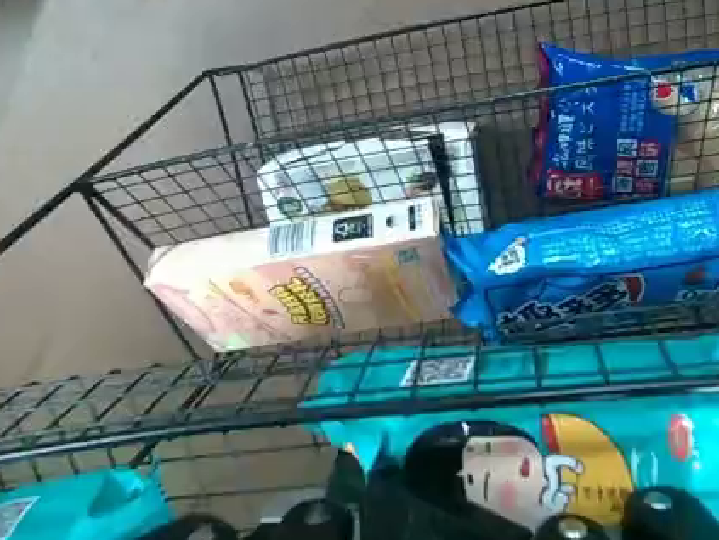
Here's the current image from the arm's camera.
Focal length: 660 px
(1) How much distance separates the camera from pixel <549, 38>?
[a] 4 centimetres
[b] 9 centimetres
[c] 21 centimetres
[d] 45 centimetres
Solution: d
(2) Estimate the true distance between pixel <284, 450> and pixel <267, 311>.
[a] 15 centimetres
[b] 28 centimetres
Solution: b
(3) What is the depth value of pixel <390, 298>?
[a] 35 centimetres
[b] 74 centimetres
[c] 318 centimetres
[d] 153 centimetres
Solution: a
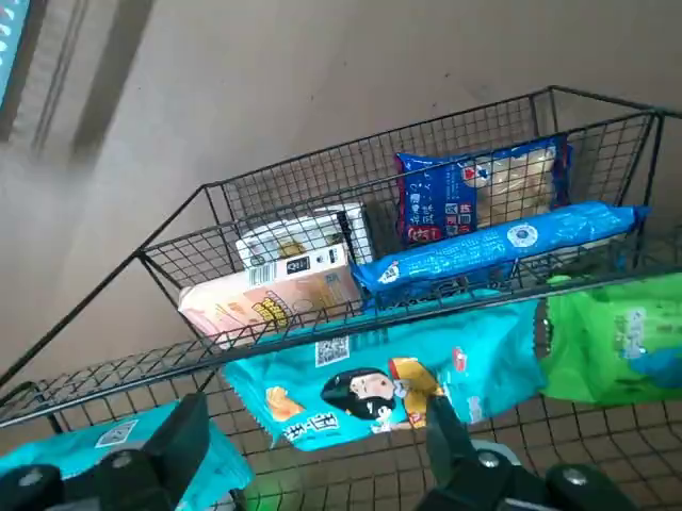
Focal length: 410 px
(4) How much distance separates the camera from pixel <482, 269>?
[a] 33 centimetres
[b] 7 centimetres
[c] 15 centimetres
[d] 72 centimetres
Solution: a
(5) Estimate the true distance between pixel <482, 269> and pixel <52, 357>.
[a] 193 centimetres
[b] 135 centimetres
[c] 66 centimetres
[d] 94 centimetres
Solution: c
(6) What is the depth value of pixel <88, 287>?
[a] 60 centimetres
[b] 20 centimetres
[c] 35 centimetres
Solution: a
